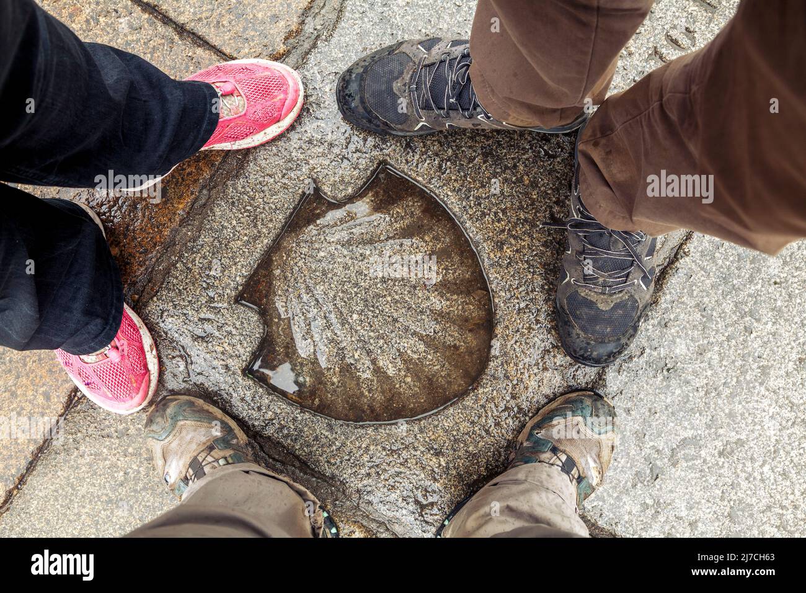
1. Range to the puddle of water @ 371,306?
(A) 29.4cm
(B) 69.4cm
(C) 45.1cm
B
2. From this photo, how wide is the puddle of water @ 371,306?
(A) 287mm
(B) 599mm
A
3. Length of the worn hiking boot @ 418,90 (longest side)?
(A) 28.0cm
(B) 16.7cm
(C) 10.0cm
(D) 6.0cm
A
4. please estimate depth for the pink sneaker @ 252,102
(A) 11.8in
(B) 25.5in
B
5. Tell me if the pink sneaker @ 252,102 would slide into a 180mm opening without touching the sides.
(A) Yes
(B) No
A
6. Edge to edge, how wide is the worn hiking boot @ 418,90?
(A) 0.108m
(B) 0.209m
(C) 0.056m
A
